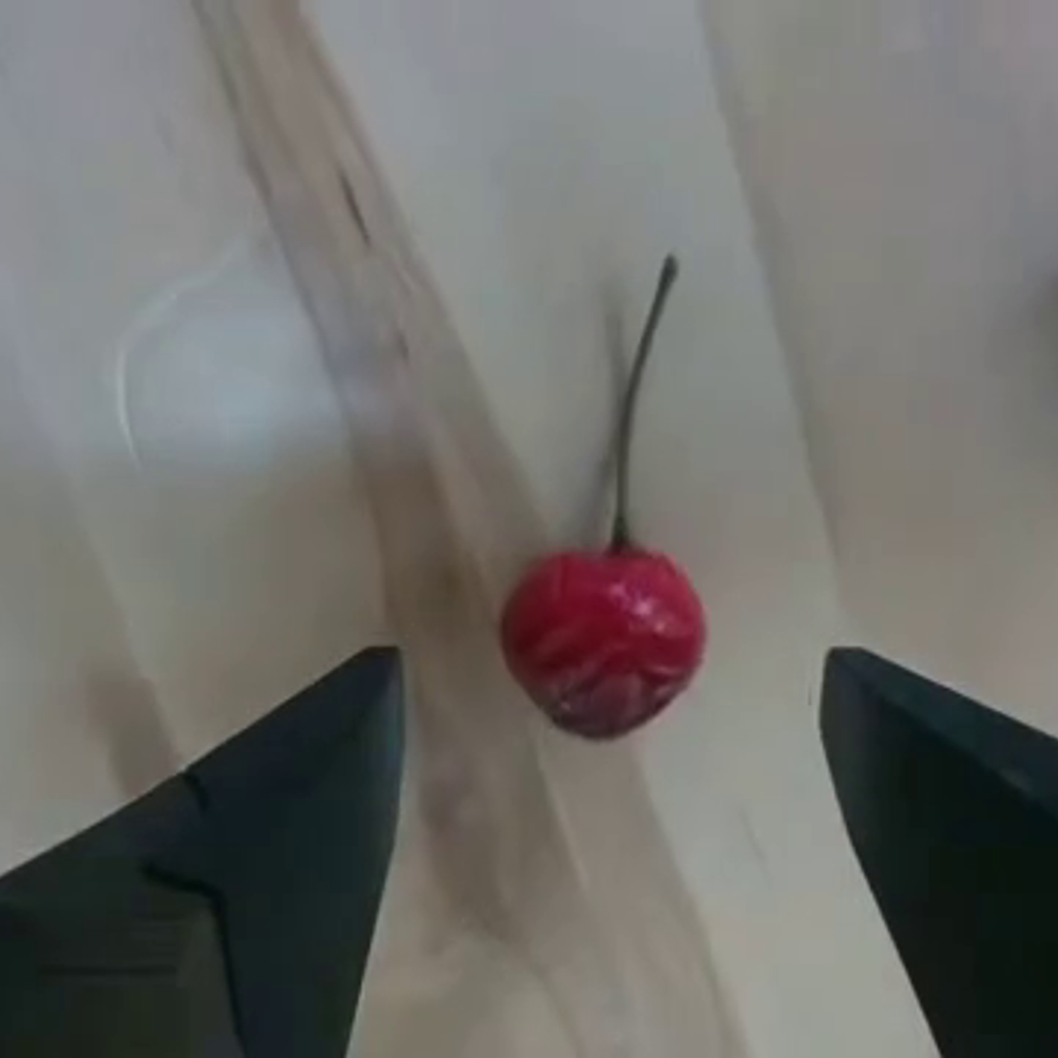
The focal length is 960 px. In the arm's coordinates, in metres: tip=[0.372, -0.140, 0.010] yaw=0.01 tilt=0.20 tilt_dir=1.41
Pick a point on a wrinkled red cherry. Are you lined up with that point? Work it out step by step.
Wrinkled red cherry: pixel (609, 639)
Going straight down, the gripper lands at: (642, 685)
Gap right in the picture ≈ -0.004 m
Gap up in the picture ≈ 0.005 m
Picture right, in the arm's axes = (cos(yaw), sin(yaw)) = (cos(0.01), sin(0.01)) = (1.000, 0.010)
Picture up, in the arm's axes = (-sin(yaw), cos(yaw)) = (-0.010, 1.000)
Move = gap right · picture right + gap up · picture up = -0.004 · (1.000, 0.010) + 0.005 · (-0.010, 1.000) = (-0.004, 0.005) m
Target = tip + move = (0.372, -0.140) + (-0.004, 0.005) = (0.368, -0.135) m
Length of the move = √((-0.004)² + 0.005²) = 0.006 m
Lined up (within 0.02 m)? 0.006 < 0.02, so yes
